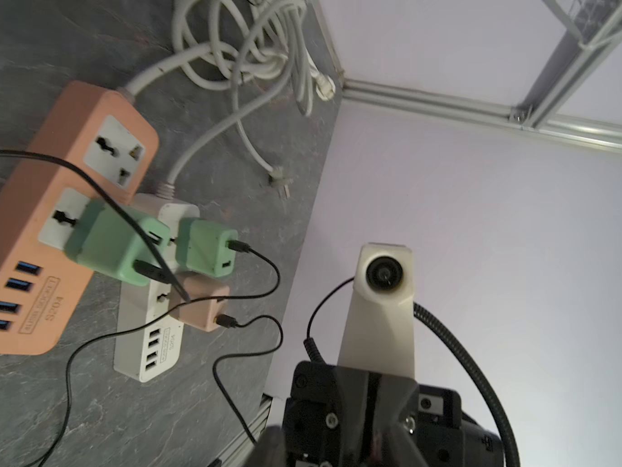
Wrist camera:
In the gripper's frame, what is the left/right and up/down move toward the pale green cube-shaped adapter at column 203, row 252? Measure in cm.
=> 10.8 cm left and 2.1 cm down.
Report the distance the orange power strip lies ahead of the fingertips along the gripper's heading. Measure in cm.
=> 8.1 cm.
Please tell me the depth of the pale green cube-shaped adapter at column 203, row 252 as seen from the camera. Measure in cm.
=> 26.8 cm.
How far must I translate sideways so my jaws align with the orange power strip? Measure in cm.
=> 18.0 cm left.
